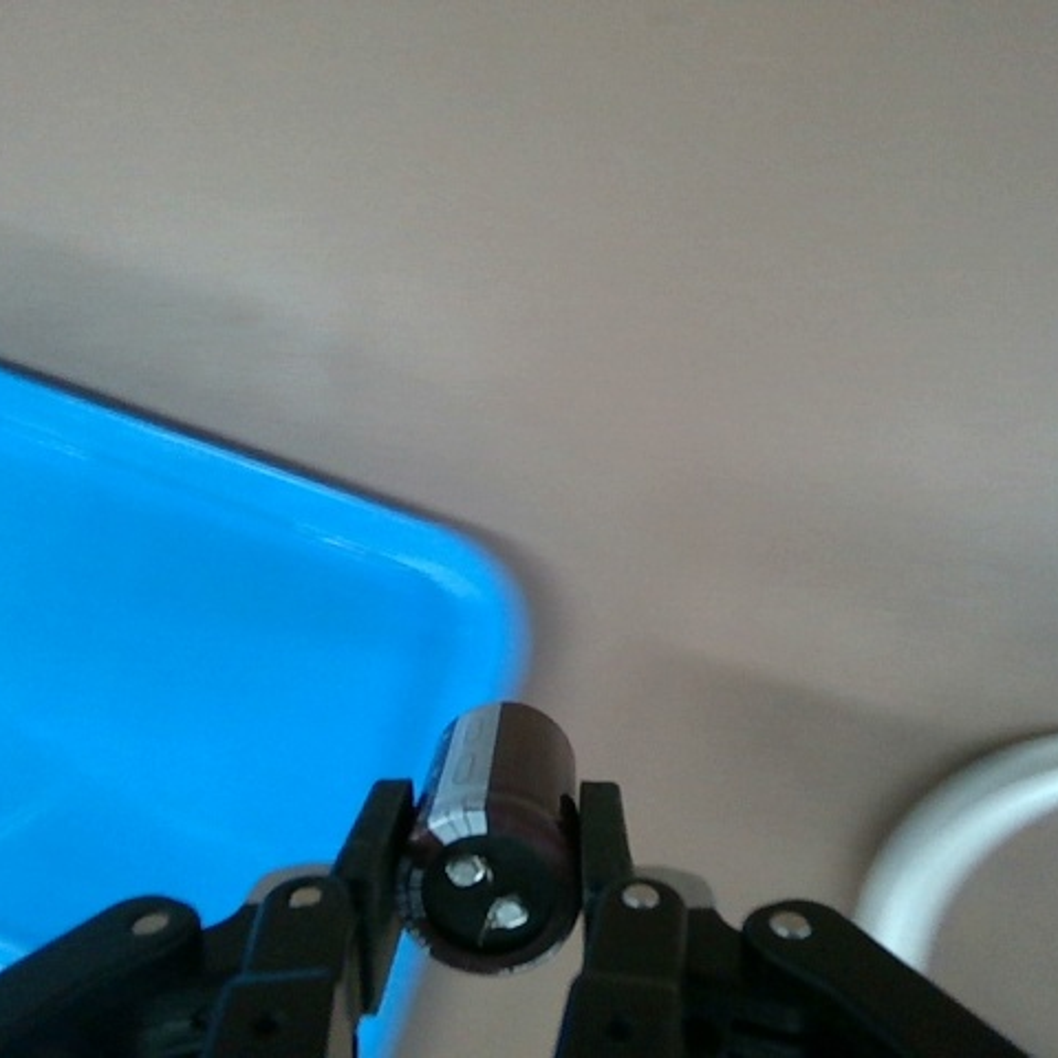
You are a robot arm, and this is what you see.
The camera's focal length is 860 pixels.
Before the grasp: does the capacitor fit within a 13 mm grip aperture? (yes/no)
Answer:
No
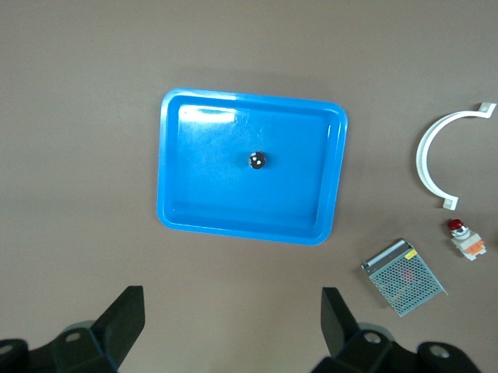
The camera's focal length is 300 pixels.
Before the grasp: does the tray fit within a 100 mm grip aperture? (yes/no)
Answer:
No
